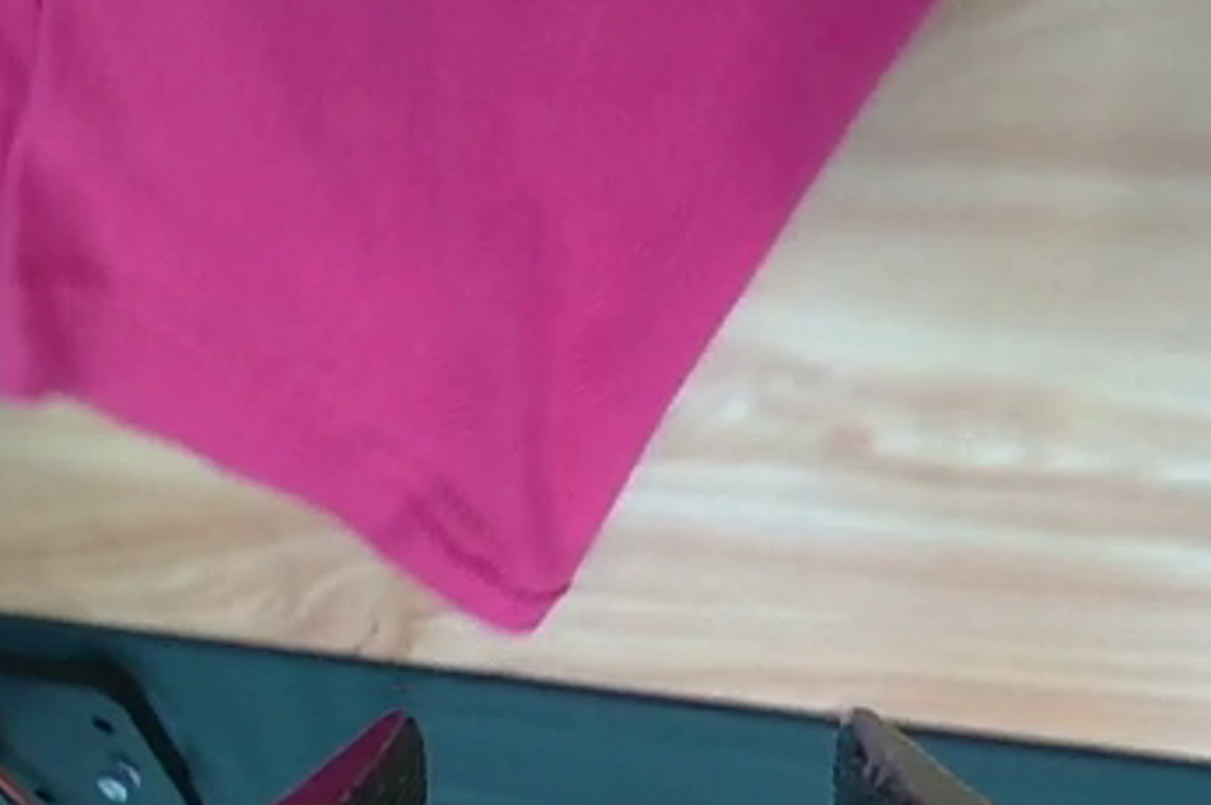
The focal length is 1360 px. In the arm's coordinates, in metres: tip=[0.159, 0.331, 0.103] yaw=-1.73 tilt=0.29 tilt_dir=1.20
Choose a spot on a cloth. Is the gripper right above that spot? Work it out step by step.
Cloth: pixel (344, 106)
Going straight down, the gripper lands at: (800, 302)
Error right in the picture ≈ -0.069 m
Error up in the picture ≈ 0.025 m
Picture right, in the arm's axes = (cos(yaw), sin(yaw)) = (cos(-1.73), sin(-1.73)) = (-0.159, -0.987)
Picture up, in the arm's axes = (-sin(yaw), cos(yaw)) = (0.987, -0.159)
Move = error right × picture right + error up × picture up = -0.069 × (-0.159, -0.987) + 0.025 × (0.987, -0.159) = (0.036, 0.064) m
New position = tip + move = (0.159, 0.331) + (0.036, 0.064) = (0.195, 0.395) m
Distance to move = √(0.036² + 0.064²) = 0.073 m
Lined up (within 0.02 m)? 0.073 ≥ 0.02, so no
